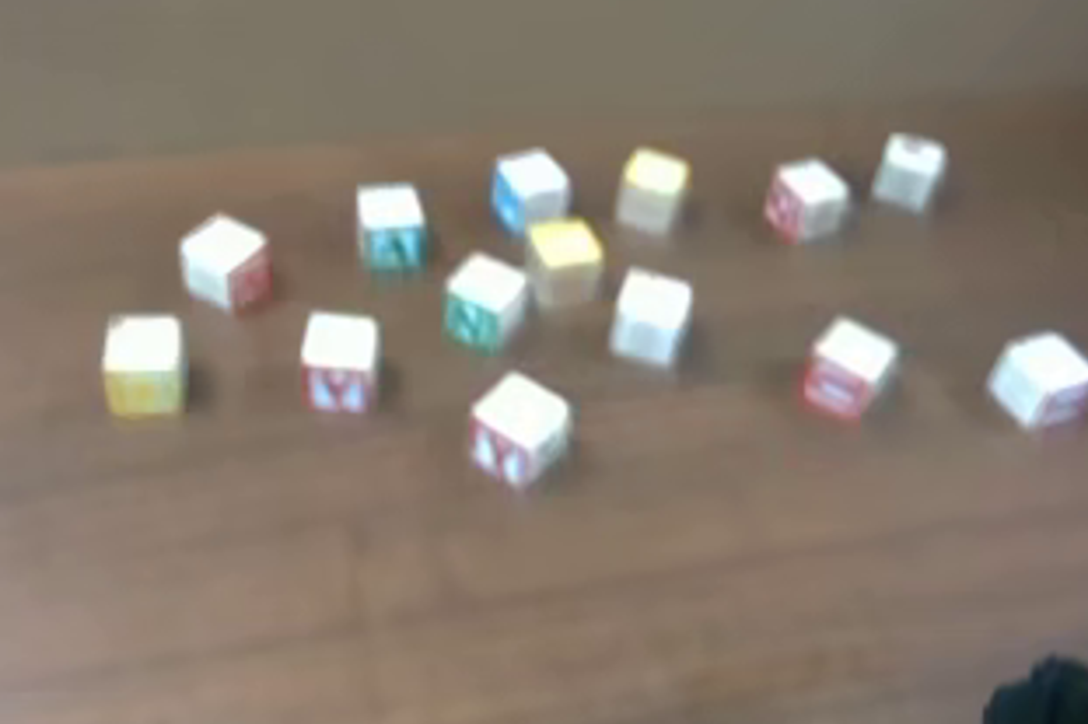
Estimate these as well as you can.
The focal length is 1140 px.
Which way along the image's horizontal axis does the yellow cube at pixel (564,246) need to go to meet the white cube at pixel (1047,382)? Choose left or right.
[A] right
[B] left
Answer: [A] right
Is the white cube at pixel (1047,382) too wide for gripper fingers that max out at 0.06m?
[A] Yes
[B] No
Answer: [B] No
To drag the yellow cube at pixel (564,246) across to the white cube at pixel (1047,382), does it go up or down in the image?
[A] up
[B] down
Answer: [B] down
